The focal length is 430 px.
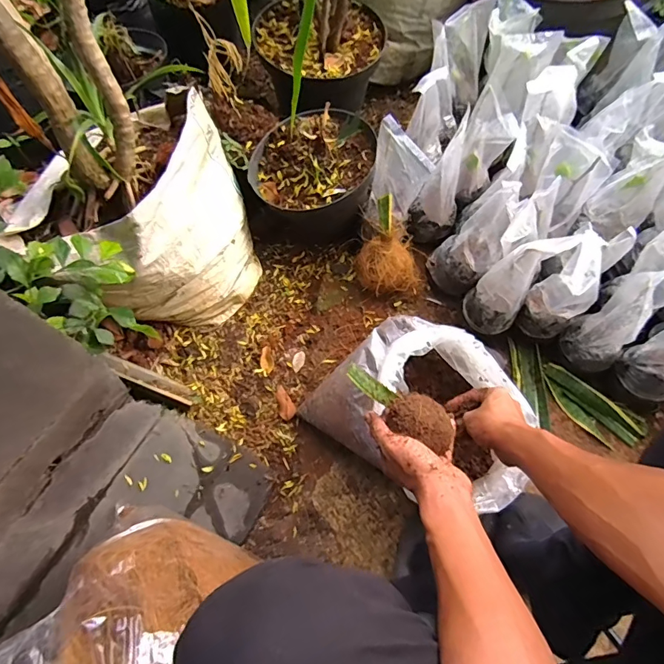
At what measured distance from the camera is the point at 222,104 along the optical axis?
2.624 feet

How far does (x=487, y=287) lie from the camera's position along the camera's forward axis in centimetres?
68.8

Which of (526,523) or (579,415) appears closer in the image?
(526,523)

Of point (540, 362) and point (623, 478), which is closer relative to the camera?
point (623, 478)

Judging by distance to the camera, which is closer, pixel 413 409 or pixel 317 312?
pixel 413 409

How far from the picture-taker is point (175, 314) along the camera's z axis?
770 mm

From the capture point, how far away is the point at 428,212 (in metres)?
0.795

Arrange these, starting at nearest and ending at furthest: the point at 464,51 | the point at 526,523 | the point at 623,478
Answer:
the point at 623,478, the point at 526,523, the point at 464,51

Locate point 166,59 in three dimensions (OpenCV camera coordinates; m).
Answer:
(-0.380, -0.627, 0.986)

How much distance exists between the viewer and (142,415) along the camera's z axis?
0.669m

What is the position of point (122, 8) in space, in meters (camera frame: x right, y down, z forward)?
(-0.517, -0.800, 1.061)

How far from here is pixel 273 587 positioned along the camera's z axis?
23.3 cm

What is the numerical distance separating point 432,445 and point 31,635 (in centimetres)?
45.8

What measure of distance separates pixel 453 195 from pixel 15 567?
883mm

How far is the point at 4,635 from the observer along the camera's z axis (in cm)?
56.6

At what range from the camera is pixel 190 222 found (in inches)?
26.53

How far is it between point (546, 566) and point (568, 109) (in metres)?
0.745

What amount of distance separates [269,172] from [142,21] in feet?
2.183

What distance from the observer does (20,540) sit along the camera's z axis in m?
0.581

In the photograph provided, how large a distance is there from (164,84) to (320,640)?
0.982 m

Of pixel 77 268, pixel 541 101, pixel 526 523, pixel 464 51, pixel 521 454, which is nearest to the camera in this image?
pixel 521 454

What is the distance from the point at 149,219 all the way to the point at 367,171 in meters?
0.376

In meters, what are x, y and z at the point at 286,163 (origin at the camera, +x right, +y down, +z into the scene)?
(-0.088, -0.325, 0.828)
